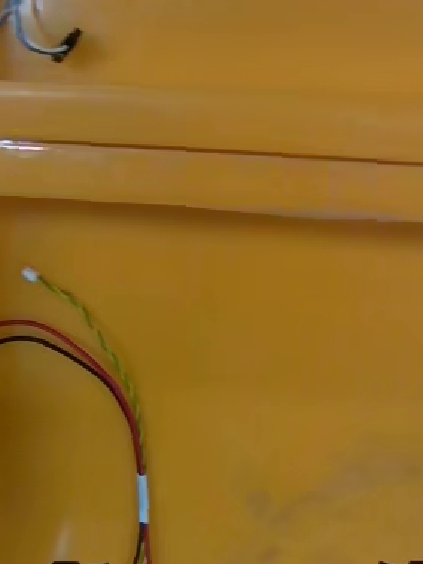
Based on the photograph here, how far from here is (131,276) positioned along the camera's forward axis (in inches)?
9.37

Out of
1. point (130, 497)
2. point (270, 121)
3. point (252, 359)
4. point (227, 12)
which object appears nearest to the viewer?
point (270, 121)

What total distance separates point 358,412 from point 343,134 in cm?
12.9

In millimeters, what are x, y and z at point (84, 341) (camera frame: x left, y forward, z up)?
(53, 247, -25)

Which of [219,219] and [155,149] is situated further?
[219,219]

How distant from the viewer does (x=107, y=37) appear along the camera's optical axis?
0.218m

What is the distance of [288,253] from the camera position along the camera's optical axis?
229mm

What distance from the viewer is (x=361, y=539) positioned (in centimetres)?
25.4

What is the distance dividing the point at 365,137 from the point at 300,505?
0.550ft

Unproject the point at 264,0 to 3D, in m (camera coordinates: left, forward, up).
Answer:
(-0.019, 0.209, 0.100)

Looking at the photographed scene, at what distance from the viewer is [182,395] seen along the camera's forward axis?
24.7cm

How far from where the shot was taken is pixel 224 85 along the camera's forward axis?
21.7cm

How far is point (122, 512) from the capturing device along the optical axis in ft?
0.864

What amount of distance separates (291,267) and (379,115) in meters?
0.086

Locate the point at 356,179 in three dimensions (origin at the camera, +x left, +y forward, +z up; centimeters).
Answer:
(-3.9, 15.8, 2.8)

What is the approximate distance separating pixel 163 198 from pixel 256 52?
0.270ft

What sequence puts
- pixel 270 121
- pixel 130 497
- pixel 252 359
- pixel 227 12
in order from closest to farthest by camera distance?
pixel 270 121
pixel 227 12
pixel 252 359
pixel 130 497

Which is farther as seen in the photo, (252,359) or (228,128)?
(252,359)

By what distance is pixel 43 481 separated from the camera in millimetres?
264

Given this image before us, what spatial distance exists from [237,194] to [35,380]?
139 millimetres

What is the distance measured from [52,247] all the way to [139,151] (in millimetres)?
90

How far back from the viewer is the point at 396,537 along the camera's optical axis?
0.252 metres

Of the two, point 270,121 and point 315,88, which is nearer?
point 270,121
